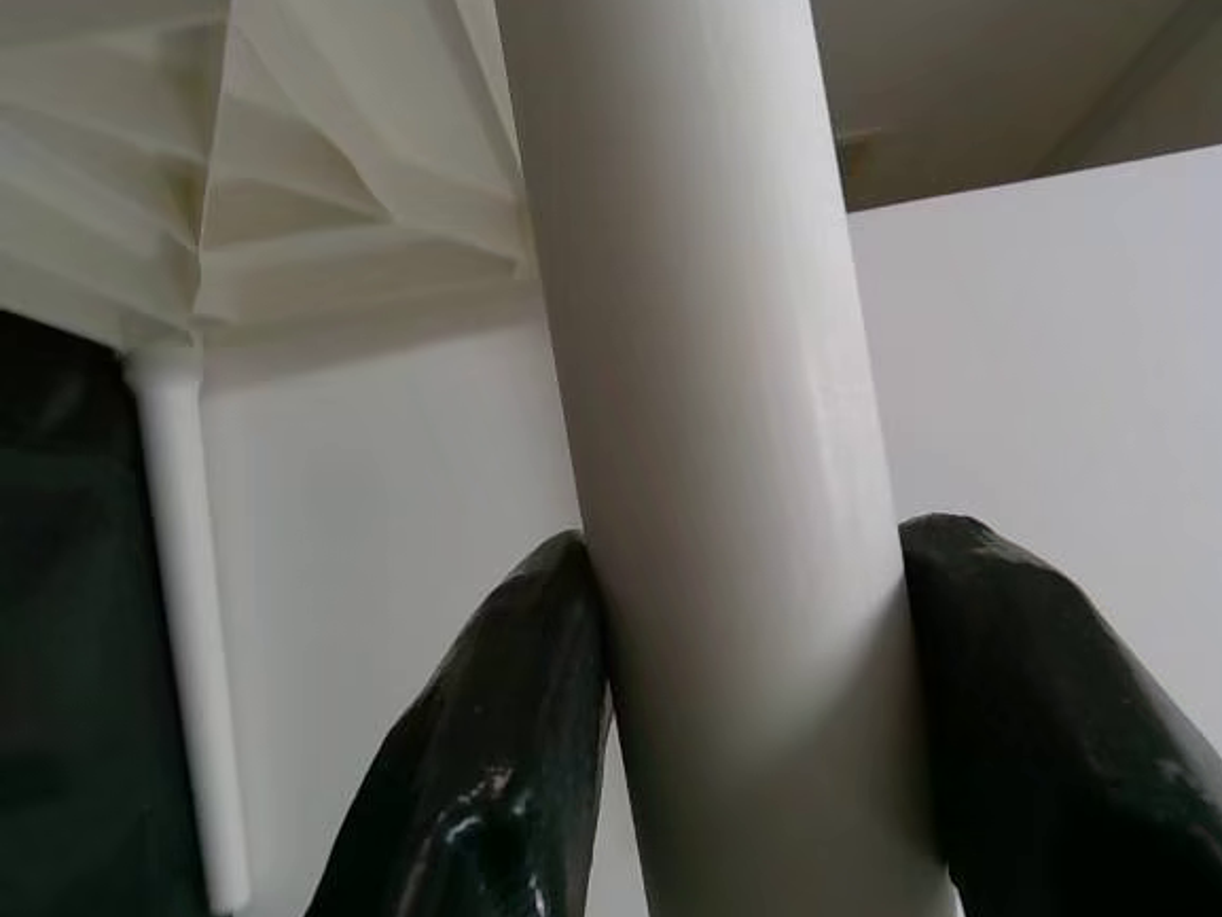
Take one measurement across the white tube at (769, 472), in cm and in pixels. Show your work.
Actual span ≈ 3.0 cm
Edge pixels: (582, 504), (885, 453)
Span in the image = √((885 - 582)² + (504 - 453)²) = 307 px
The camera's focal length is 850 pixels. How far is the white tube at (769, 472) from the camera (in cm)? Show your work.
Depth = focal length · actual span / span in the image = 850 · 3.0 / 307 = 8.3 cm
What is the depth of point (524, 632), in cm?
7.4
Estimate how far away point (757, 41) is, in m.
0.079
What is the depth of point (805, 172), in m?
0.081
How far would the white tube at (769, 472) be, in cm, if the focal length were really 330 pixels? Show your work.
Depth = focal length · actual span / span in the image = 330 · 3.0 / 307 = 3.2 cm
